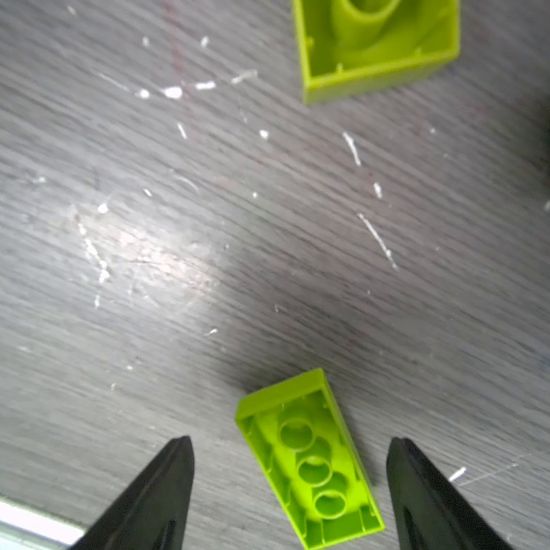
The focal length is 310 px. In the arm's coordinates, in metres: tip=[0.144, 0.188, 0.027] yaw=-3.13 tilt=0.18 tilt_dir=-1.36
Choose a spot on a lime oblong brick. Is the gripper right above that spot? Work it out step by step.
Lime oblong brick: pixel (309, 462)
Where the gripper would land: (300, 433)
Error right in the picture ~ 0.004 m
Error up in the picture ~ -0.015 m
Picture right, in the arm's axes = (cos(yaw), sin(yaw)) = (cos(-3.13), sin(-3.13)) = (-1.000, -0.012)
Picture up, in the arm's axes = (-sin(yaw), cos(yaw)) = (0.012, -1.000)
Move = error right * picture right + error up * picture up = 0.004 * (-1.000, -0.012) + (-0.015) * (0.012, -1.000) = (-0.004, 0.015) m
Target = tip + move = (0.144, 0.188) + (-0.004, 0.015) = (0.140, 0.203) m
Distance to move = sqrt((-0.004)**2 + 0.015**2) = 0.016 m
Lined up (within 0.02 m)? 0.016 < 0.02, so yes
